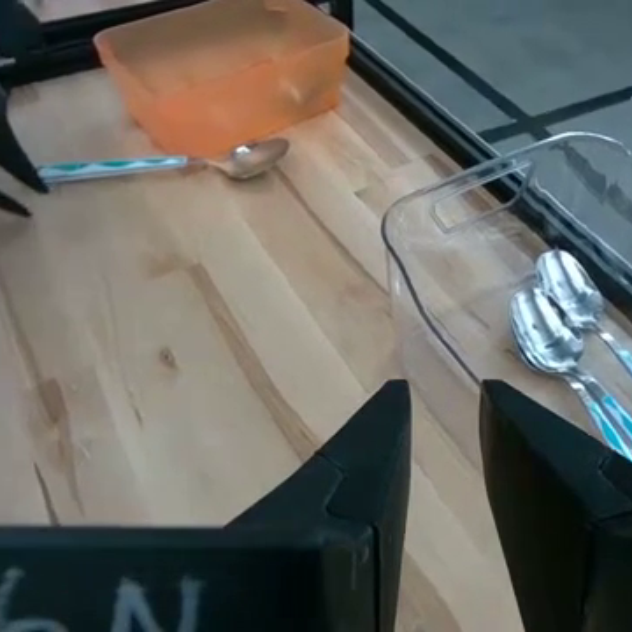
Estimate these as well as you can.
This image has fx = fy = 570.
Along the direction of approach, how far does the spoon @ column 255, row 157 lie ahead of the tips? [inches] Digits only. 14.7
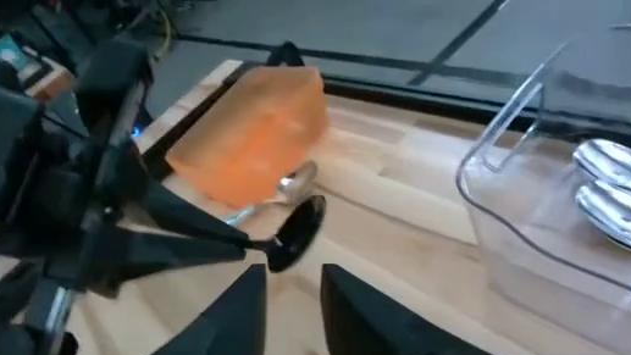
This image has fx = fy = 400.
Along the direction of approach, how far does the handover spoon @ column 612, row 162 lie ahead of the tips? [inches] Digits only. 7.1
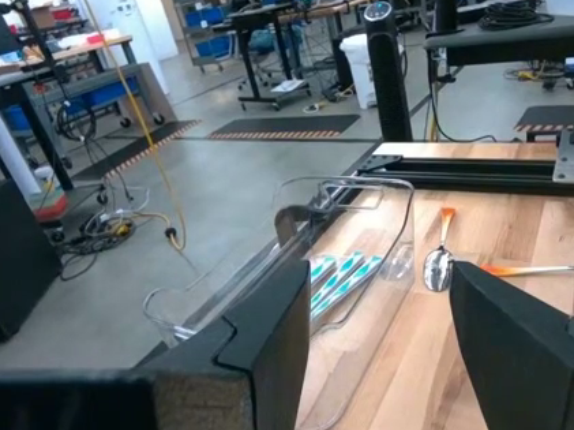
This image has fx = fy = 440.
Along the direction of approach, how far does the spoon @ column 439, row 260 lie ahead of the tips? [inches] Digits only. 13.7
